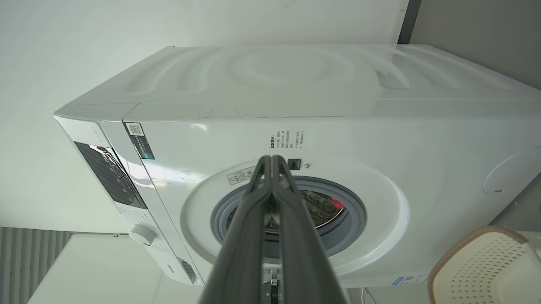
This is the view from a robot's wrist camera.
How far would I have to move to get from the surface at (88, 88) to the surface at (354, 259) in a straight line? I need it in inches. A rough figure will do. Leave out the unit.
47
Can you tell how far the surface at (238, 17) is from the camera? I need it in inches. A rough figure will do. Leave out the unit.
29
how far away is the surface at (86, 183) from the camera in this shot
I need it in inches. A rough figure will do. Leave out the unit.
47
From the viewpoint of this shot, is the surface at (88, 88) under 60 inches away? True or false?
True
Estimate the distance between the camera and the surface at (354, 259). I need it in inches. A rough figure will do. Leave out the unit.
22
